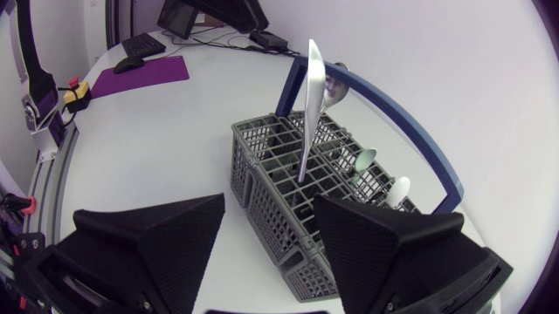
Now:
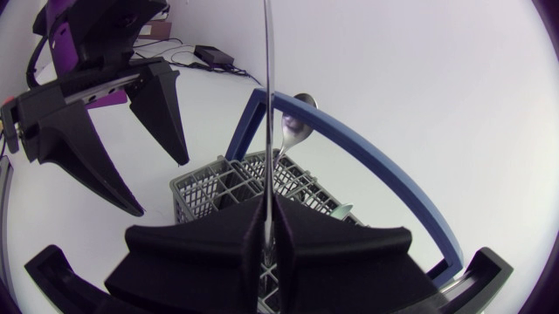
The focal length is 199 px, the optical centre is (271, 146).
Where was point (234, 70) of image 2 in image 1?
[288, 52]
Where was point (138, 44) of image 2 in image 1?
[194, 31]
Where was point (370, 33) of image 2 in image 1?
[410, 15]
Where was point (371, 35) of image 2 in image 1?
[411, 17]
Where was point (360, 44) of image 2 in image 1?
[401, 26]
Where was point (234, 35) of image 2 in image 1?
[286, 20]
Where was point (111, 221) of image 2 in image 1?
[171, 167]
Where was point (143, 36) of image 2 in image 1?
[198, 24]
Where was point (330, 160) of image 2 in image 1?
[374, 135]
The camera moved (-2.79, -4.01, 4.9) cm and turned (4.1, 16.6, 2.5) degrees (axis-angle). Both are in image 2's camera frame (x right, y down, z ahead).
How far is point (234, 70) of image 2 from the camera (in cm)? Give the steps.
Match in image 1: (288, 52)
Lens distortion: too large to triangulate
Estimated depth ≈ 86.9 cm
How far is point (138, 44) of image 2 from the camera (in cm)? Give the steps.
Match in image 1: (194, 31)
Lens distortion: too large to triangulate
Estimated depth ≈ 85.6 cm
